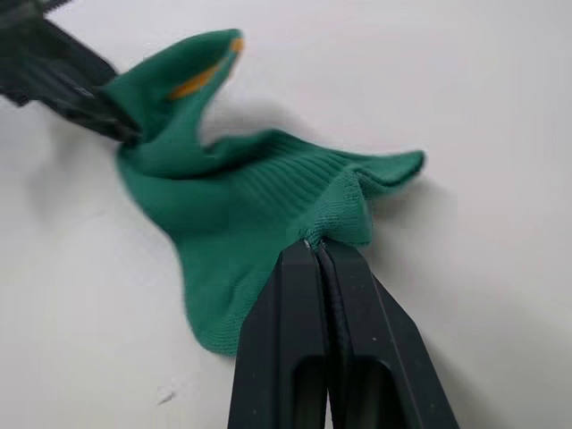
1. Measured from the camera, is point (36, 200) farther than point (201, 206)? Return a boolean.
true
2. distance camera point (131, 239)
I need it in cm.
approximately 18.1 centimetres
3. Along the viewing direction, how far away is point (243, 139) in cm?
approximately 16.4 centimetres
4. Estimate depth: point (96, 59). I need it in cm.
approximately 18.8 centimetres
